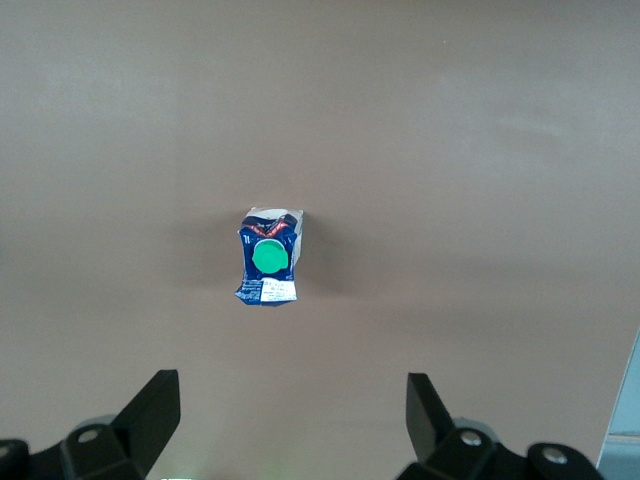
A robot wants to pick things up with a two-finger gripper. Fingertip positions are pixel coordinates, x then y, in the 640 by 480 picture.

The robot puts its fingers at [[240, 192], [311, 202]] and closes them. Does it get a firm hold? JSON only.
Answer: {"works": false, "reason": "misses"}

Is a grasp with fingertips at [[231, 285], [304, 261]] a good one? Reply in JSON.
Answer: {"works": true}

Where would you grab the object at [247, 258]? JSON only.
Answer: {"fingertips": [[236, 260], [304, 260]]}

